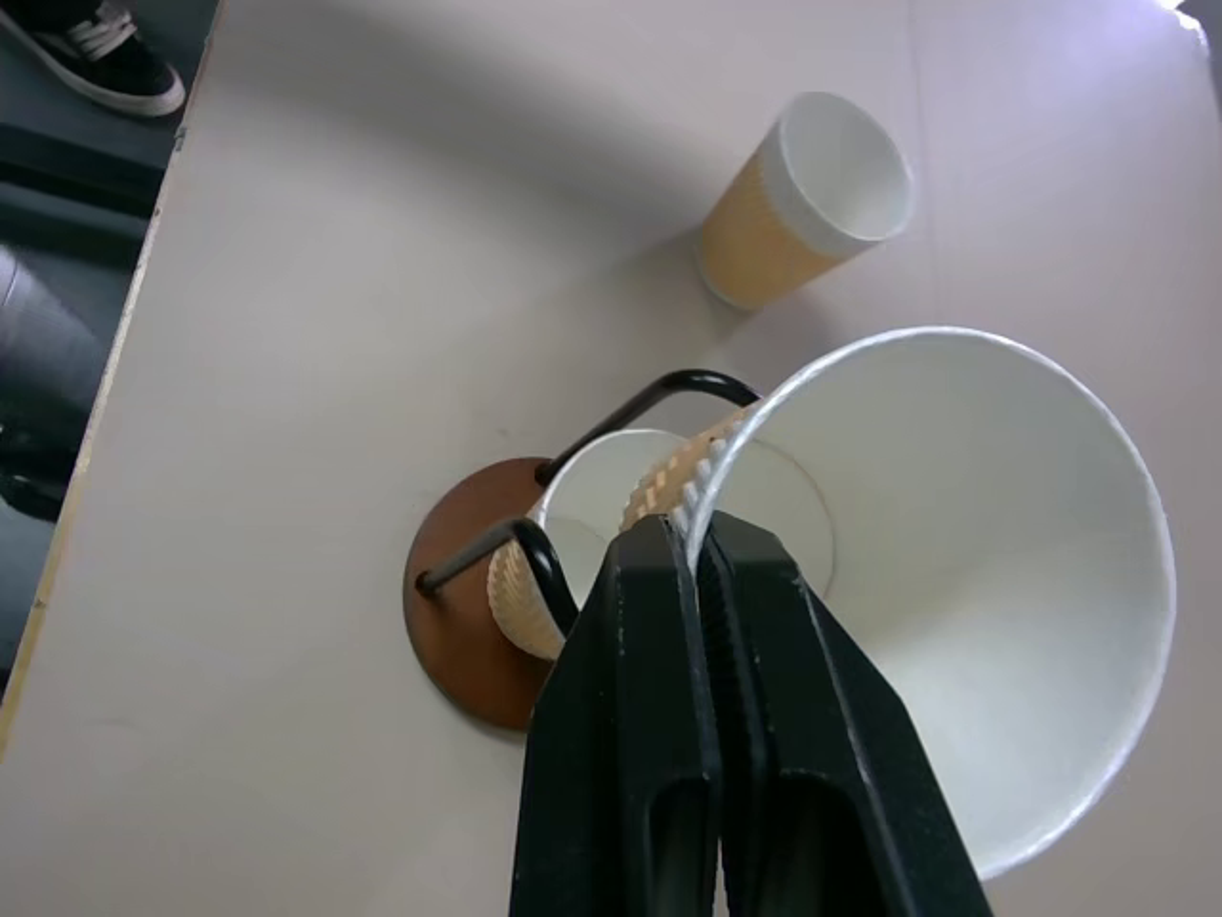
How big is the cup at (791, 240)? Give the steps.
True span ≈ 10.2 cm
Edge pixels: (742, 309), (877, 123)
Apparent span = sqrt((877 - 742)^2 + (309 - 123)^2) = 230 px
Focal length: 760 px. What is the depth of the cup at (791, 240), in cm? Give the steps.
Depth = focal length * true span / apparent span = 760 * 10.2 / 230 = 33.7 cm
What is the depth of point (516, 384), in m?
0.323
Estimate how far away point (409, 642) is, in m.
0.277
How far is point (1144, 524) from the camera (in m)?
0.099
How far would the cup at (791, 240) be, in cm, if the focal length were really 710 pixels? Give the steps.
Depth = focal length * true span / apparent span = 710 * 10.2 / 230 = 31.5 cm
